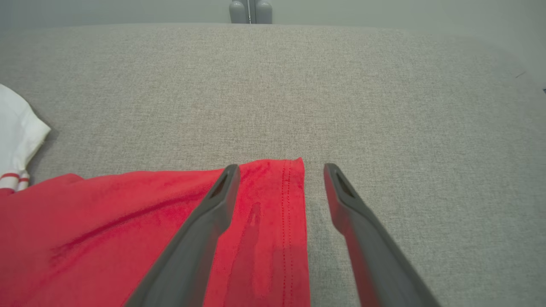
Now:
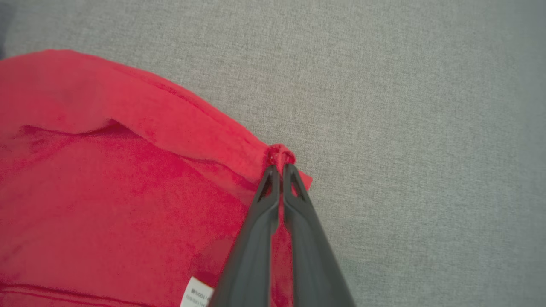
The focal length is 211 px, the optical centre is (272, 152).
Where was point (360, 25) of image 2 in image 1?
[330, 101]
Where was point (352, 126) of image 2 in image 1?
hidden
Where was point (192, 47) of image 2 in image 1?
[190, 148]
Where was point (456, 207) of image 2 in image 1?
[466, 252]
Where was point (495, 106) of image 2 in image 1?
[472, 143]
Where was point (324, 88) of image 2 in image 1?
[309, 162]
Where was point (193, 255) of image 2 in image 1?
out of view
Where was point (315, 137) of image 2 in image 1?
[310, 208]
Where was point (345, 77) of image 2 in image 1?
[326, 148]
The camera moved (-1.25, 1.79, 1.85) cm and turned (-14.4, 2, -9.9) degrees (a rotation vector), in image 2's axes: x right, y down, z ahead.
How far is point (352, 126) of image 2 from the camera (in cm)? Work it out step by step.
In image 1: hidden, so can't triangulate
Estimated depth ≈ 16.7 cm
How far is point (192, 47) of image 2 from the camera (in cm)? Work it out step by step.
In image 1: (190, 148)
Lens distortion: small
Corrected for the turn = (190, 148) rotated by (14.4, -2, 9.9) degrees = (184, 77)
Shift in y = 77 - 47 = 30 px
Pixels from centre = 77 - 152 = -75 px
Depth = (focal length × move down - pixels from centre × move ahead) / shift = (211 × 1.79 - (-75) × 1.85) / 30 = (377.69 - (-138.75)) / 30 = 516.44 / 30 = 17.2 cm
